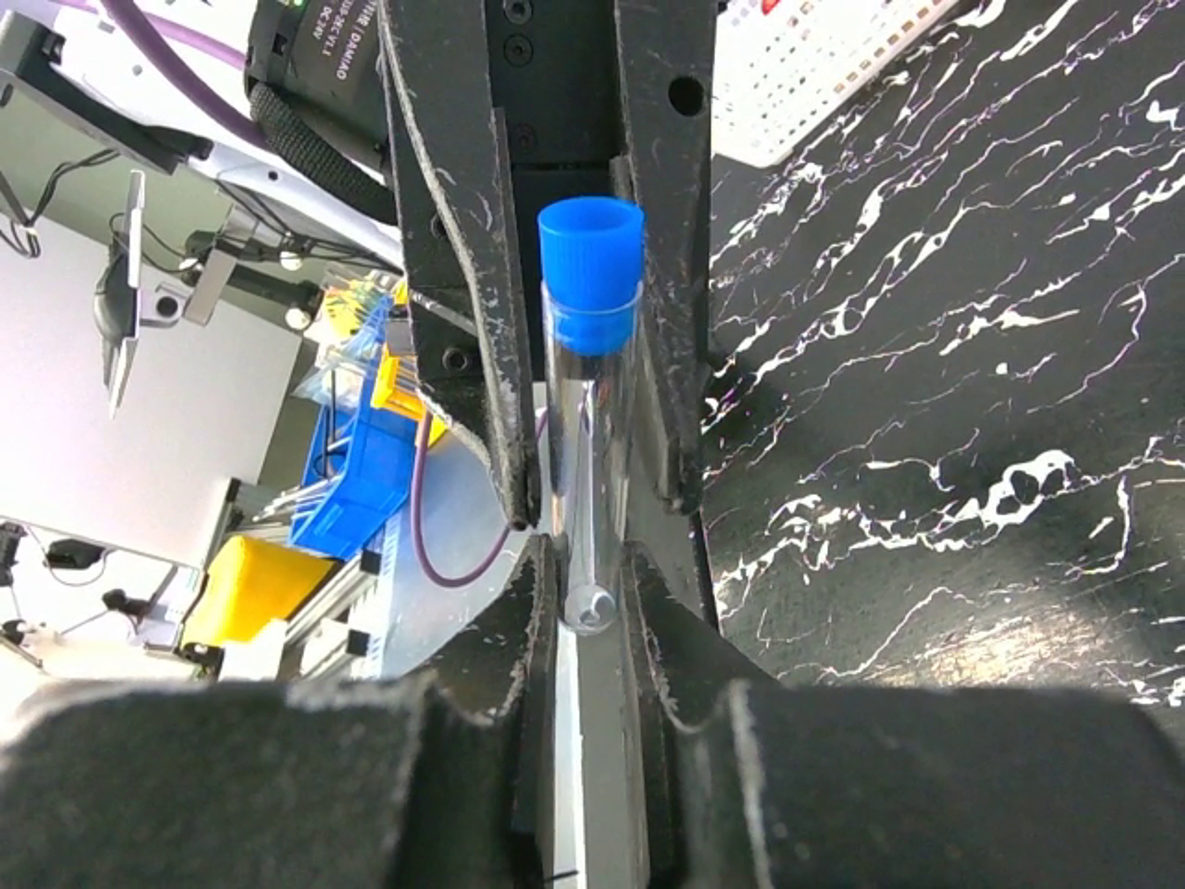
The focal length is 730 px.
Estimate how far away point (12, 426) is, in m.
1.987
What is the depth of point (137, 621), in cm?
267.4
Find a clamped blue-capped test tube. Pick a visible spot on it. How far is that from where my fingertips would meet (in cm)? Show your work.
Where the fingertips would meet: at (591, 547), depth ~ 14.9 cm
Clamped blue-capped test tube: at (589, 236), depth ~ 9.4 cm
Ahead = object depth - fingertip depth = 9.4 - 14.9 = -5.5 cm
Right of the fingertips ~ 0.0 cm
Down from the fingertips ~ -4.7 cm
Total distance = sqrt(ahead**2 + right**2 + down**2) = sqrt((-5.5)**2 + 0.0**2 + (-4.7)**2) = 7.2 cm
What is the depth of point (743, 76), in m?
0.597
